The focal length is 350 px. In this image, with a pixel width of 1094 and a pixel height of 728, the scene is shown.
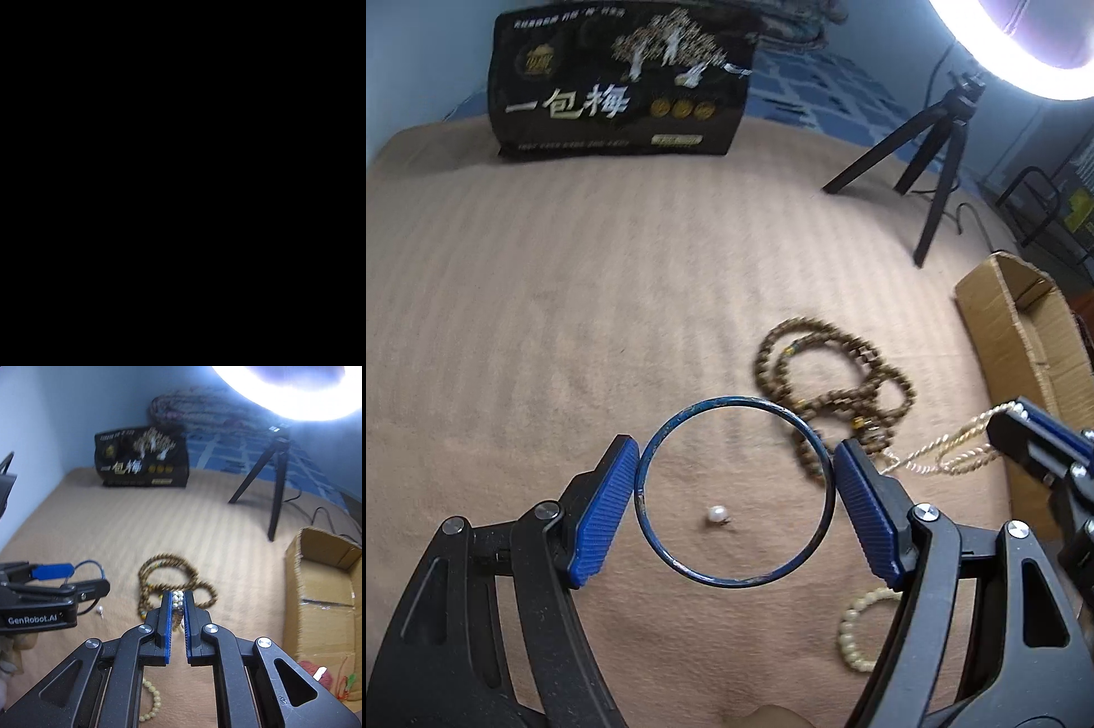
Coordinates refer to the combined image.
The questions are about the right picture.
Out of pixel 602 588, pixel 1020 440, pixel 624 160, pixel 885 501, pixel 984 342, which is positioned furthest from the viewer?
pixel 624 160

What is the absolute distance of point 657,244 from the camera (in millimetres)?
228

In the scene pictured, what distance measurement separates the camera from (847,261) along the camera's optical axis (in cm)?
26.5

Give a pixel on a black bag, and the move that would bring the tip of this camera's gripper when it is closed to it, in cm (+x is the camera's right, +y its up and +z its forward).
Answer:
(620, 85), offset (-9.4, 26.4, 7.7)

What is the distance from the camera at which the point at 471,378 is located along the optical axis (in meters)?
0.158

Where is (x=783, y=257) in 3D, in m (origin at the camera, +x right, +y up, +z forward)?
(0.040, 0.080, 0.249)

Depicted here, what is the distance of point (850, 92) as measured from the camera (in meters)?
0.600

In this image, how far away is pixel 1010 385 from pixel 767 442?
0.210 metres

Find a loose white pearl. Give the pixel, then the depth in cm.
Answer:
[716, 514], 16.1 cm

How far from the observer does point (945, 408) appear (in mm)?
223

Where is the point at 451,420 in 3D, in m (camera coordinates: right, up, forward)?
(-0.156, -0.033, 0.145)

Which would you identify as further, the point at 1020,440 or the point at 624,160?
the point at 624,160

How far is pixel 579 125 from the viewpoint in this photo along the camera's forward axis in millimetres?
226

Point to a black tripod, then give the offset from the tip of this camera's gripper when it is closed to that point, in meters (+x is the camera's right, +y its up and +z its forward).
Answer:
[947,174], offset (0.201, 0.204, 0.106)

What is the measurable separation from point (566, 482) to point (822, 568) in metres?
0.141

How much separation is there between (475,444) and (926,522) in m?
0.199

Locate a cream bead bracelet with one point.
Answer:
(856, 622)

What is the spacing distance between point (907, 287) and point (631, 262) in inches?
9.05

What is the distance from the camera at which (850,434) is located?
19.7 cm

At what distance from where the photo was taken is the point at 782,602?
0.146 meters

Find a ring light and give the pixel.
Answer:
[1068,62]

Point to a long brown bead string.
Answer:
(822, 375)
